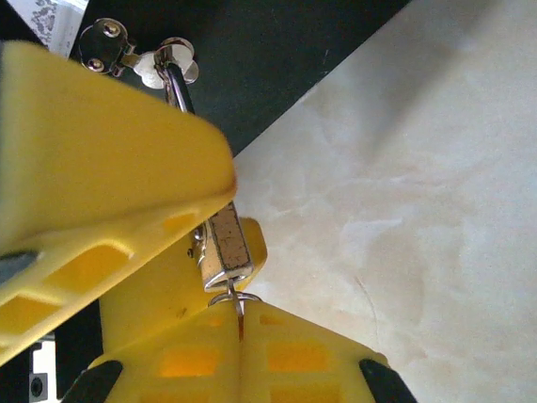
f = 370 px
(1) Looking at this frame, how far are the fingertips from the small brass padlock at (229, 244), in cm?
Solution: 1.9 cm
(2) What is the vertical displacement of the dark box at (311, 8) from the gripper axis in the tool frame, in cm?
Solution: Up by 7.1 cm
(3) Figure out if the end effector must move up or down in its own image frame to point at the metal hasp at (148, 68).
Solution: Up
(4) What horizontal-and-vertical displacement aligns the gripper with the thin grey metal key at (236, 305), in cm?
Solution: Left by 0.1 cm, up by 0.8 cm
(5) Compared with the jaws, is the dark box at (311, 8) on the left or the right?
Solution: Right
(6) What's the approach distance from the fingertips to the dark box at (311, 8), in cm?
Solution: 5.3 cm
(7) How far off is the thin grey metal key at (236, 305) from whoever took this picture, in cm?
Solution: 8.7 cm
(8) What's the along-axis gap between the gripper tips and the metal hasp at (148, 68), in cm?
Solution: 6.1 cm
